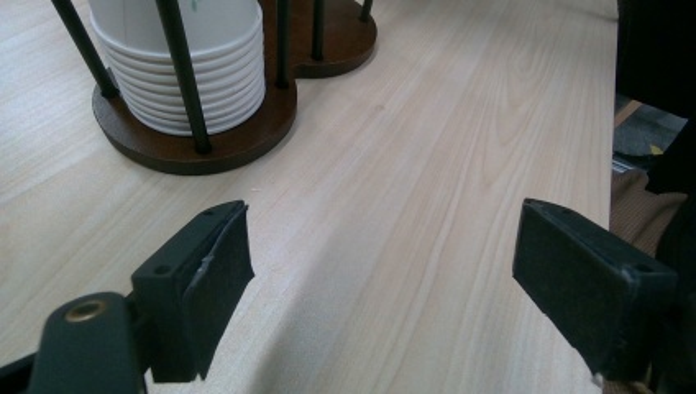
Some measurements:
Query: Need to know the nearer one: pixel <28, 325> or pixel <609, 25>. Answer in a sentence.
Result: The nearer one is pixel <28, 325>.
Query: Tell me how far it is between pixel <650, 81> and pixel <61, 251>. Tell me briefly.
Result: Roughly 153.4 centimetres.
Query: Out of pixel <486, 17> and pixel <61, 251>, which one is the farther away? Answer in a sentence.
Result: Pixel <486, 17> is more distant.
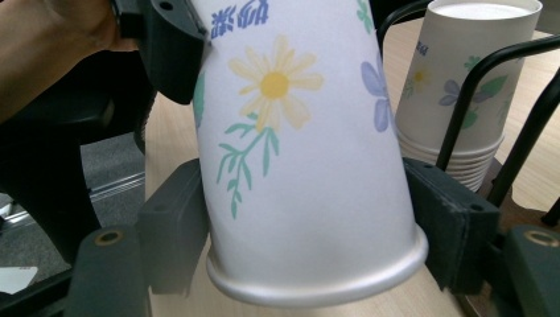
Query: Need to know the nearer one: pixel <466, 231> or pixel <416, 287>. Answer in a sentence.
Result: The nearer one is pixel <466, 231>.
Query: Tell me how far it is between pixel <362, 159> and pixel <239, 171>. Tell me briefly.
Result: Roughly 2.4 centimetres.
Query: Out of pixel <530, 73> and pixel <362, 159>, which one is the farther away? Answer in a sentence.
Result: Pixel <530, 73> is more distant.
